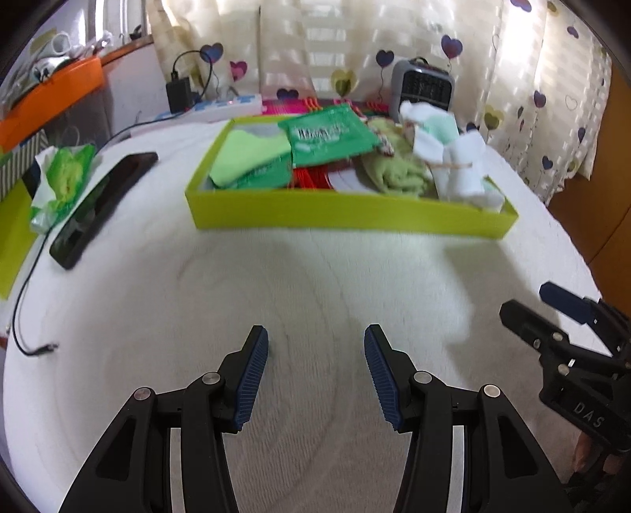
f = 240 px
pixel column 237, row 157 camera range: 17.7 centimetres
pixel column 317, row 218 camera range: 16.3 centimetres
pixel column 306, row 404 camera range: 10.6 centimetres
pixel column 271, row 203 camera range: 15.0 centimetres
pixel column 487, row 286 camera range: 15.6 centimetres
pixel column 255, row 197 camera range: 14.5 centimetres
